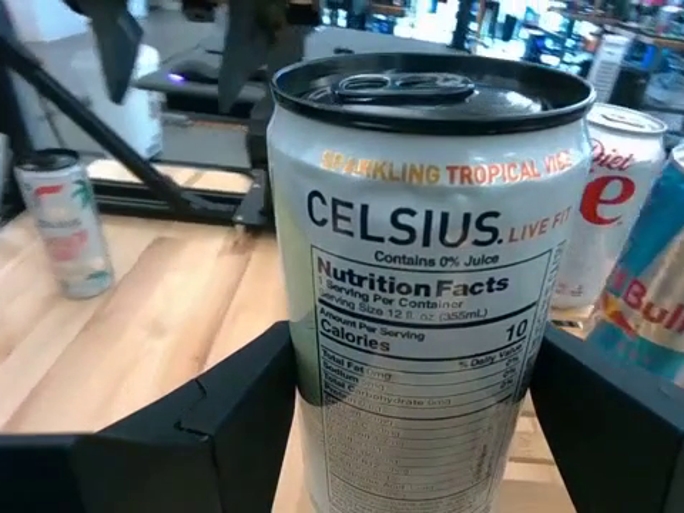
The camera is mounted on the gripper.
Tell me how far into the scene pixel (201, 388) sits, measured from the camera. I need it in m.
0.072 m
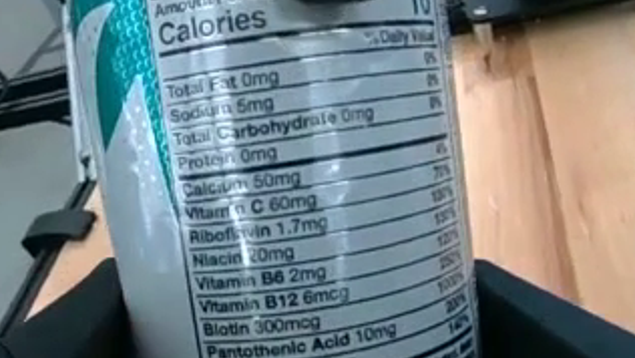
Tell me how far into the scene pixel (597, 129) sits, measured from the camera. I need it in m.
0.396 m
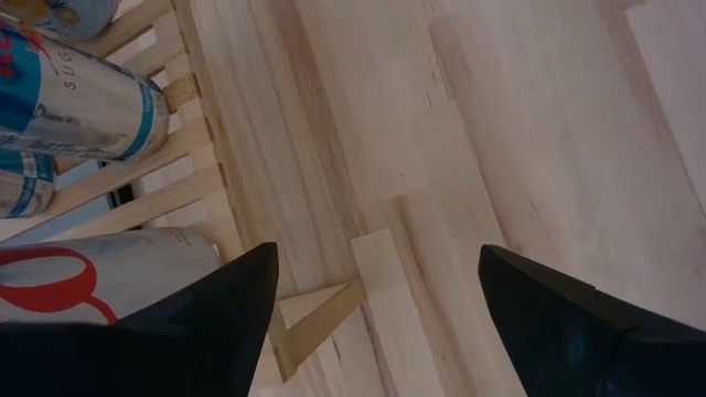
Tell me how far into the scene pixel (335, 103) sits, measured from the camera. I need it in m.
0.349 m
